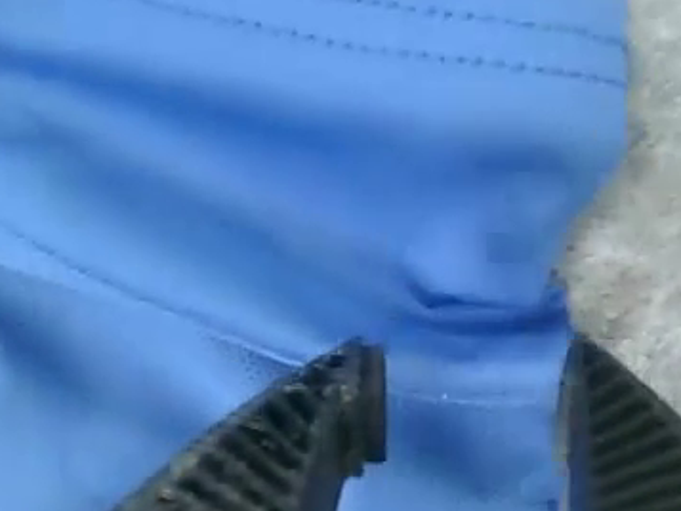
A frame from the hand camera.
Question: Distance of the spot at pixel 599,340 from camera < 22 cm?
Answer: Yep

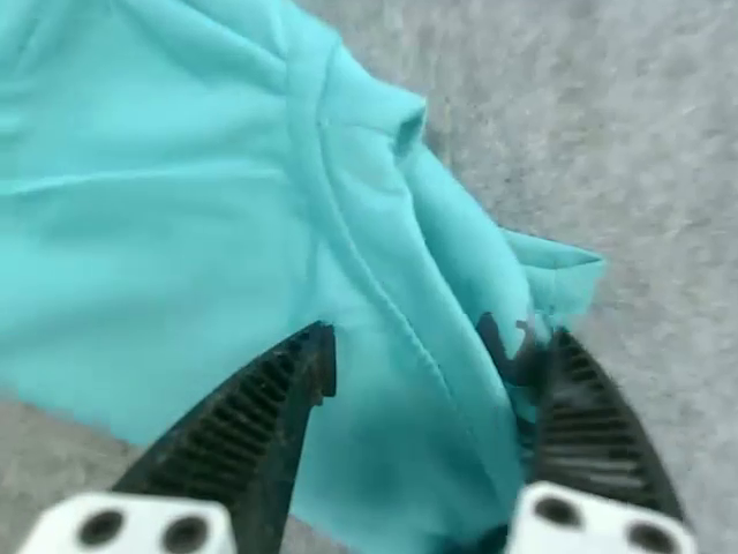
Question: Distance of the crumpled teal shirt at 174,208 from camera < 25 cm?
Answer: Yep

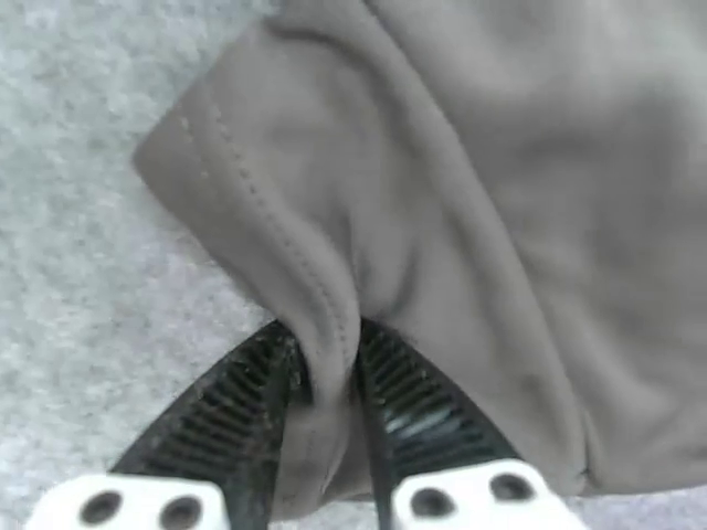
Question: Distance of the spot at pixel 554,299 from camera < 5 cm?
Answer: Nope

